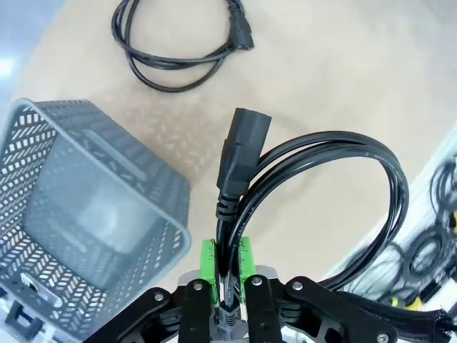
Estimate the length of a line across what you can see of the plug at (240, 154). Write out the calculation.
Real span ≈ 3.8 cm
Edges: (228, 194), (254, 111)
Span in pixels = sqrt((254 - 228)^2 + (194 - 111)^2) = 87 px
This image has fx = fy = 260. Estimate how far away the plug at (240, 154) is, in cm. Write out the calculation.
Depth = focal length * real span / span in pixels = 260 * 3.8 / 87 = 11.4 cm
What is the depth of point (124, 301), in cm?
26.9
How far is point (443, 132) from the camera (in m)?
0.330
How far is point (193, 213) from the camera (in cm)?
36.0
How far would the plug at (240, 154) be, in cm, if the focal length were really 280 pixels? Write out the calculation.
Depth = focal length * real span / span in pixels = 280 * 3.8 / 87 = 12.2 cm
